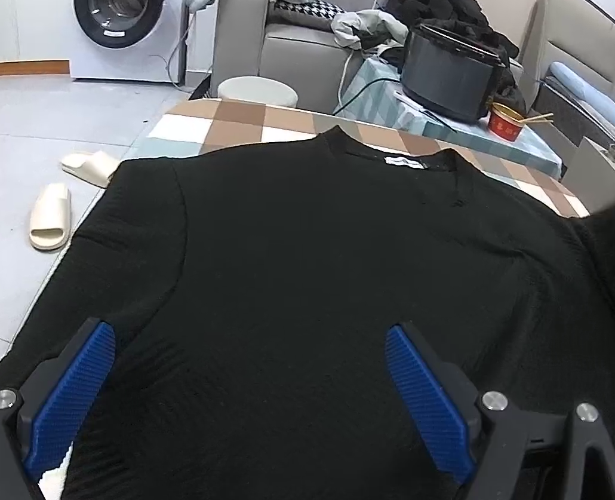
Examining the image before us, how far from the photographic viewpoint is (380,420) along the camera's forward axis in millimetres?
176

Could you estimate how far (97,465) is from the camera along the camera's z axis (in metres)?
0.122

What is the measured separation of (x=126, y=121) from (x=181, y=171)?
47.99 inches

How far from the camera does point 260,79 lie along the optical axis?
1269mm

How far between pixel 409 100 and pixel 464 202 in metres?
0.640

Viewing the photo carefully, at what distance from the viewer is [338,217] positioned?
29.2 cm

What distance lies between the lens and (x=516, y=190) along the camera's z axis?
1.379 ft

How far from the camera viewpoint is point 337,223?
28.5cm

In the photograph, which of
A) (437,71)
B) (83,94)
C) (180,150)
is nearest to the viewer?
(180,150)

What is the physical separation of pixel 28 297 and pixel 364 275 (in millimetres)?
772

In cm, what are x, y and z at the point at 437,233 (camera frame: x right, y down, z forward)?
(11.5, -1.3, 31.2)

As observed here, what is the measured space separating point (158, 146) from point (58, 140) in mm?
1086

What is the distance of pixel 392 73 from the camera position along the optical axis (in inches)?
43.96

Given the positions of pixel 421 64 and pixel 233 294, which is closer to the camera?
pixel 233 294

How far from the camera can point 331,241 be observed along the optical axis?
0.268 metres

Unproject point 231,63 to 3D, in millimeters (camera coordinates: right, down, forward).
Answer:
(-278, -736, 1296)

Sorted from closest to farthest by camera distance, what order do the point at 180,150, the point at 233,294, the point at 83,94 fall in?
the point at 233,294 → the point at 180,150 → the point at 83,94

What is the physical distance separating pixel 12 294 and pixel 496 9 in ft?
9.613

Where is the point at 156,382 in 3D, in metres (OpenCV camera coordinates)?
(-0.070, 0.065, 0.158)

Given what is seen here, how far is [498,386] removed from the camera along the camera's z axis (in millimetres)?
206

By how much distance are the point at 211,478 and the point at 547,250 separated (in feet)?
1.224

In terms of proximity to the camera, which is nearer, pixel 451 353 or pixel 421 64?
pixel 451 353
